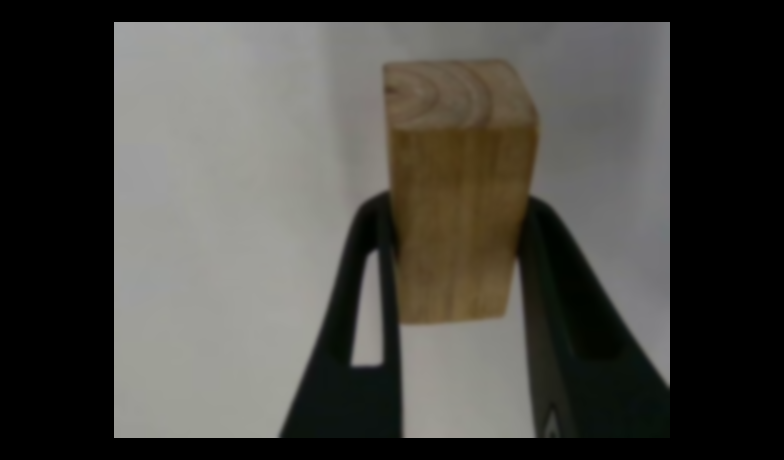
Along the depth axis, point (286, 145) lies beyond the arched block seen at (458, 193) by 0.056 m.
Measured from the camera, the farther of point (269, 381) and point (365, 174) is point (269, 381).
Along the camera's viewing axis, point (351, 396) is 0.073 m out.
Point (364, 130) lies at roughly 0.153 m from the camera.
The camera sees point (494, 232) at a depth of 0.110 m.
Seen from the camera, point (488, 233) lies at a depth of 0.110 m.
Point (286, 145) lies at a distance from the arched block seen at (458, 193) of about 0.075 m.
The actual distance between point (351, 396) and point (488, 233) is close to 0.052 m.
